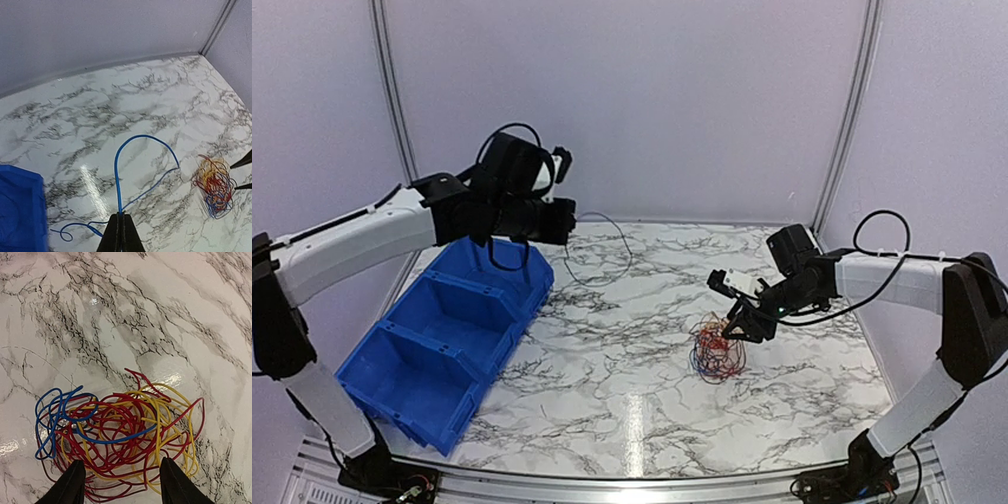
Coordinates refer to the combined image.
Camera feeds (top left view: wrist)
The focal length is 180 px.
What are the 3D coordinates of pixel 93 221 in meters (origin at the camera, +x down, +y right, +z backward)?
(0.185, -0.062, -0.307)

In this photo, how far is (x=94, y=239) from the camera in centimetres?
28.9

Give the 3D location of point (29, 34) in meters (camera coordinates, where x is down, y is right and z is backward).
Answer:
(-0.217, -0.223, -0.335)

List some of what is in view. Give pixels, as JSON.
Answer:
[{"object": "single blue cable", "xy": [126, 158]}]

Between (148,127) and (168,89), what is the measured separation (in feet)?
0.519

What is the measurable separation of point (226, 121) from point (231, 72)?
28.4 centimetres

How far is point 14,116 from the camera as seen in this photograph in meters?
0.386

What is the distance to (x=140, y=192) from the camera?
353mm

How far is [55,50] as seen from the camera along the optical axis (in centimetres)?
41.3

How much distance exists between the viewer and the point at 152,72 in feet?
1.819

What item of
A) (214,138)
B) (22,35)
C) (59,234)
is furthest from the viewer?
(214,138)

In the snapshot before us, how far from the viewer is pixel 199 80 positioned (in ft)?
1.926

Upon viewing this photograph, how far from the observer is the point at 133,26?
1.528ft

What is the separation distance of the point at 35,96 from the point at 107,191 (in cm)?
30.9

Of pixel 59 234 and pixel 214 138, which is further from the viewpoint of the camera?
pixel 214 138

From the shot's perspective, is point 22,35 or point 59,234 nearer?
point 59,234

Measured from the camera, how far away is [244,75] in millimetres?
598

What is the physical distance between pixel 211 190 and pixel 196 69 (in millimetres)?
446
